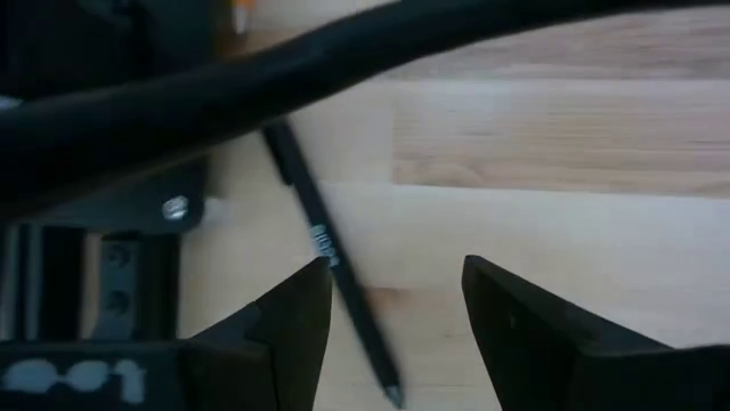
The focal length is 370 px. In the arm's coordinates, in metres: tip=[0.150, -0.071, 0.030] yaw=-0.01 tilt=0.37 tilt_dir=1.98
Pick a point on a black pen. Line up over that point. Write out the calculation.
Black pen: at (280, 137)
Going straight down, the gripper lands at: (410, 251)
Gap right in the image ≈ -0.058 m
Gap up in the image ≈ 0.050 m
Image right, in the arm's axes = (cos(yaw), sin(yaw)) = (cos(-0.01), sin(-0.01)) = (1.000, -0.010)
Image up, in the arm's axes = (-sin(yaw), cos(yaw)) = (0.010, 1.000)
Move = gap right · image right + gap up · image up = -0.058 · (1.000, -0.010) + 0.050 · (0.010, 1.000) = (-0.058, 0.051) m
New position = tip + move = (0.150, -0.071) + (-0.058, 0.051) = (0.092, -0.020) m
Distance to move = √((-0.058)² + 0.051²) = 0.077 m
Lined up before the move (within 0.02 m)? 0.077 ≥ 0.02, so no
